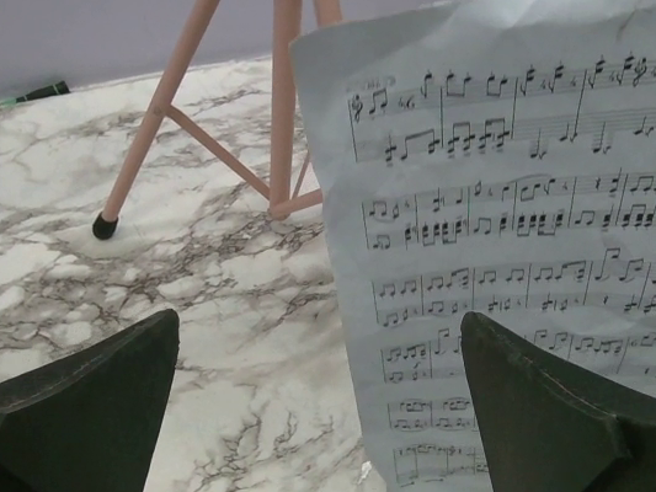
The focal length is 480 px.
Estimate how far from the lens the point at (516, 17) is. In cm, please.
Looks like 14.4 cm.

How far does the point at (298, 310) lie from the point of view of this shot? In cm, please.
Approximately 43.4 cm.

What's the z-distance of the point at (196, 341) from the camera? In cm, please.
It's 40.4 cm away.

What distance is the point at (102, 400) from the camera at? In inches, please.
I'd say 4.0 in.

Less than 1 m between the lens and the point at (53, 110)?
yes

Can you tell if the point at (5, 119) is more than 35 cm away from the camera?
yes

